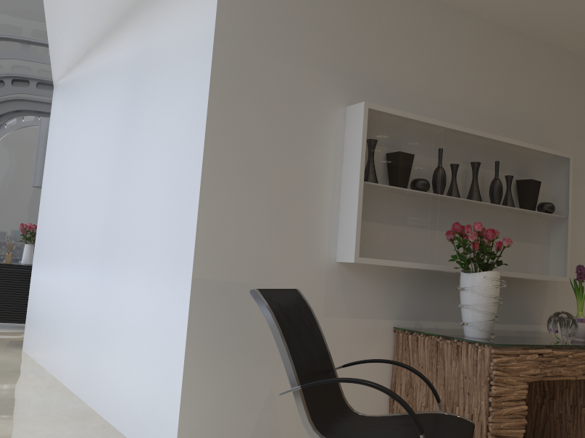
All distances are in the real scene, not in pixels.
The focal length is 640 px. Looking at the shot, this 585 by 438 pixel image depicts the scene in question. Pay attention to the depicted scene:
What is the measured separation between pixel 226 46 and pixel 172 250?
3.74 feet

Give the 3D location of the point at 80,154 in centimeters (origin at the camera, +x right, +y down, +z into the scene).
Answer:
(-185, -56, 558)

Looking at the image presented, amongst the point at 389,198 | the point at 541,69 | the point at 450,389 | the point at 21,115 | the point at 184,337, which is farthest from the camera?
the point at 21,115

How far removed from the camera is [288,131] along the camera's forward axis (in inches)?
141

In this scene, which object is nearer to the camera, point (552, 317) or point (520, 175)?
point (552, 317)

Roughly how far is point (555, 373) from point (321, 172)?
1.68 meters

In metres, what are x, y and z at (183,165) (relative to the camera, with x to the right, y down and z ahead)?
(-0.60, -0.30, 3.52)

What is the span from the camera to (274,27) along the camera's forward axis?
11.7 ft

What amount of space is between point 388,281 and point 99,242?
7.17 feet

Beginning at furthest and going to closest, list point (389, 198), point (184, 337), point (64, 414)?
point (64, 414) → point (389, 198) → point (184, 337)

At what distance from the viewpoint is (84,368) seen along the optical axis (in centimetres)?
472

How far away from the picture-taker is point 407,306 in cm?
401

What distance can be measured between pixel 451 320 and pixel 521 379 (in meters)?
0.86

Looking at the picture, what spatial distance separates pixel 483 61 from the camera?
4.46 meters

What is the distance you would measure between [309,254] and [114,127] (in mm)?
2023

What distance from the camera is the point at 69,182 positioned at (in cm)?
582

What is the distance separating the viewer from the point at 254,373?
343 centimetres

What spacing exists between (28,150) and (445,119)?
860 cm

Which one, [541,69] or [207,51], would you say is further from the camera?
[541,69]

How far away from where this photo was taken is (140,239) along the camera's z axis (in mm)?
3978

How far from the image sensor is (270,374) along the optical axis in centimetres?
348

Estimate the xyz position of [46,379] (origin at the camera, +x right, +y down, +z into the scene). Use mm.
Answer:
(-2028, 1327, 5313)

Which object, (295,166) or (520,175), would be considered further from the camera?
(520,175)
